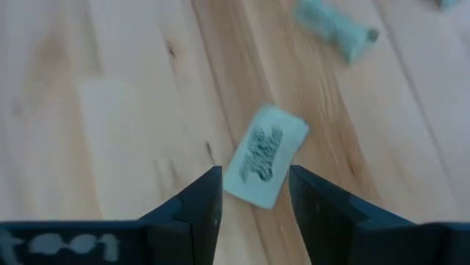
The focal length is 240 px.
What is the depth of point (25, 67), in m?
0.178
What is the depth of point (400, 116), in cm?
15.3
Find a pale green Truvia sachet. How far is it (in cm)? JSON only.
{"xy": [255, 173], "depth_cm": 15.2}
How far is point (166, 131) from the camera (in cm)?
16.2
